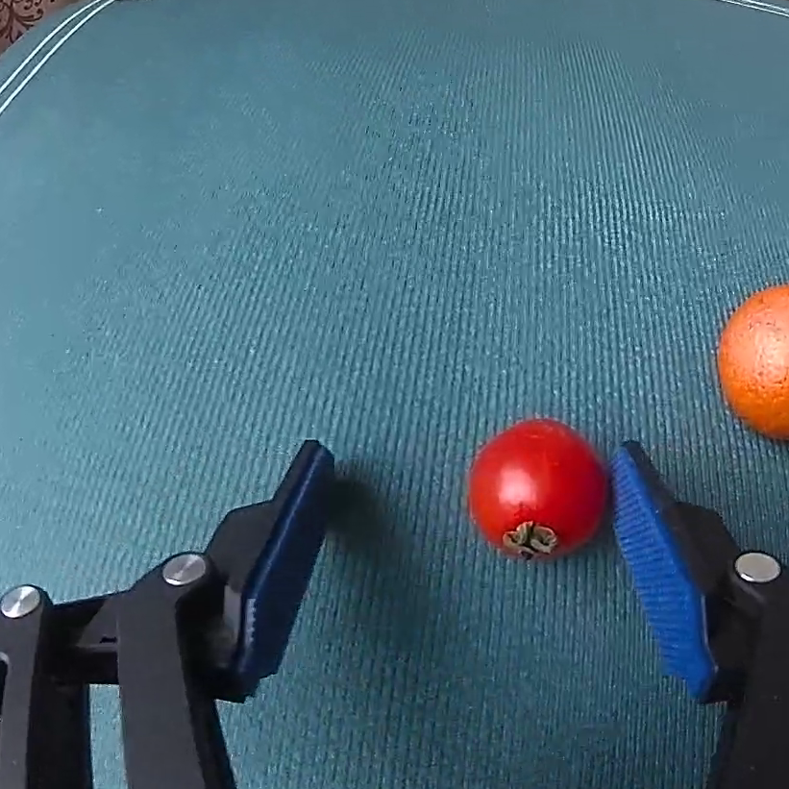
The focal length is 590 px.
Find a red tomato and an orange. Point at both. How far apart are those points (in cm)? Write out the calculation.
Red tomato: at (538, 489), depth ≈ 10.9 cm
Orange: at (788, 359), depth ≈ 12.4 cm
Difference in the image plane ≈ 6.6 cm
Depth difference = 12.4 − 10.9 = 1.5 cm
Straight-line distance = √(difference in the image plane² + depth difference²) = √(6.6² + 1.5²) = 6.8 cm
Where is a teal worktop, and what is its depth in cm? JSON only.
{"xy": [378, 215], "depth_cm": 18.0}
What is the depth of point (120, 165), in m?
0.19
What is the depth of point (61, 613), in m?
0.06
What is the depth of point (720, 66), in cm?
26.9
